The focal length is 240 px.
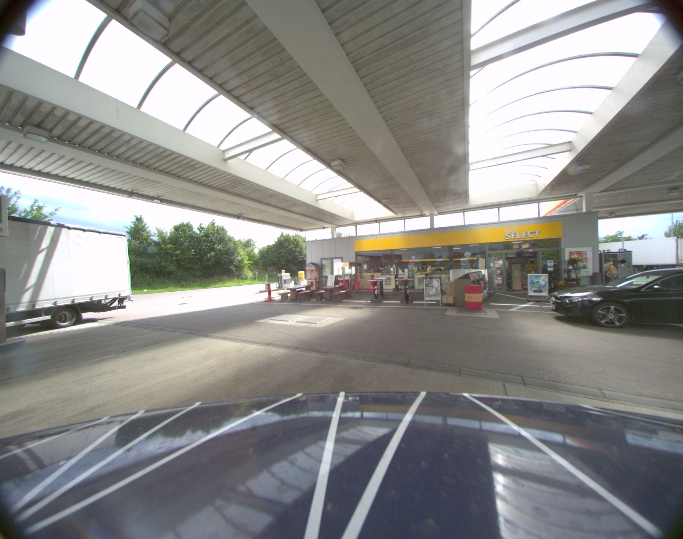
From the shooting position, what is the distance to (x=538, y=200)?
12.6 m

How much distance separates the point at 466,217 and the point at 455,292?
280 inches

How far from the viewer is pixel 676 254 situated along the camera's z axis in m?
25.3

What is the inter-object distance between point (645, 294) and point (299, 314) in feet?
33.2

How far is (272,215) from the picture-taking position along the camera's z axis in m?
14.0

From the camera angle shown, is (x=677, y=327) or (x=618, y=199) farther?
(x=618, y=199)

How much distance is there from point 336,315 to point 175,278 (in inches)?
1025

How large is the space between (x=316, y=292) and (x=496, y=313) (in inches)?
387

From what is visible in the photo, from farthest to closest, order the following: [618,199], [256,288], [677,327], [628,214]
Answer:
[256,288] > [628,214] > [618,199] > [677,327]

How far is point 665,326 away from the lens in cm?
545

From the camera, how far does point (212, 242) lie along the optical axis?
31.8 meters

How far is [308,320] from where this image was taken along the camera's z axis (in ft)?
28.3

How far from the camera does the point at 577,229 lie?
11.8 metres

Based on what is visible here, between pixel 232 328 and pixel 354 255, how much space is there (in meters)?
11.2

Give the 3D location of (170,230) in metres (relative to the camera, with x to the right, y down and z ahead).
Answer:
(-20.06, -4.88, 27.83)

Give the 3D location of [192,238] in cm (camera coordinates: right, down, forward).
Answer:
(-1890, -424, 3010)

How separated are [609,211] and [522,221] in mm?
9182

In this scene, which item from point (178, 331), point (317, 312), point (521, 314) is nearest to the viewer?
point (178, 331)

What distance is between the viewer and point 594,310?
6.34 metres

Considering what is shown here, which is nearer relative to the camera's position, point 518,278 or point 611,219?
point 518,278

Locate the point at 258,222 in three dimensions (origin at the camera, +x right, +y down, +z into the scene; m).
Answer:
(-5.63, -3.30, 16.03)

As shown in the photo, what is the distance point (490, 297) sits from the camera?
462 inches

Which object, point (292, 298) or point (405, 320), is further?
point (292, 298)
